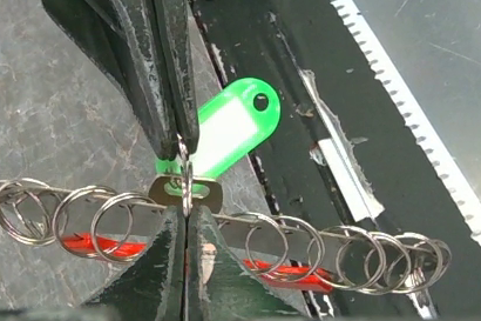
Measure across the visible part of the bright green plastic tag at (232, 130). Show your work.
True span ≈ 2.1 cm
Edge pixels: (209, 101), (249, 151)
Span in pixels = sqrt((249 - 209)^2 + (151 - 101)^2) = 64 px
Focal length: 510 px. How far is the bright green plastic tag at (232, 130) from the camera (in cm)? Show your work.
Distance = focal length * true span / span in pixels = 510 * 2.1 / 64 = 16.7 cm
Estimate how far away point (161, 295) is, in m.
0.085
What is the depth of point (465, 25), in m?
0.396
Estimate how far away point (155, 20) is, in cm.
13.9
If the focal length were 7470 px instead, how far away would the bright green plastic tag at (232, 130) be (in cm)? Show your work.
Distance = focal length * true span / span in pixels = 7470 * 2.1 / 64 = 245.1 cm
